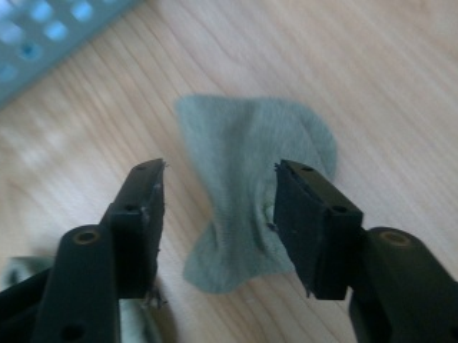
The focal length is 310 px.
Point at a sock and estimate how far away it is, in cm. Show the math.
Location: (245, 136)
Edge pixels: (255, 99), (263, 273)
Size in pixels = sqrt((263 - 255)^2 + (273 - 99)^2) = 174 px
Real size ≈ 8.1 cm
Depth = focal length * real size / size in pixels = 310 * 8.1 / 174 = 14.4 cm
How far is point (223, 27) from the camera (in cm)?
16.2
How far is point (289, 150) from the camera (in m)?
0.137
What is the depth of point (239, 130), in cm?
14.4
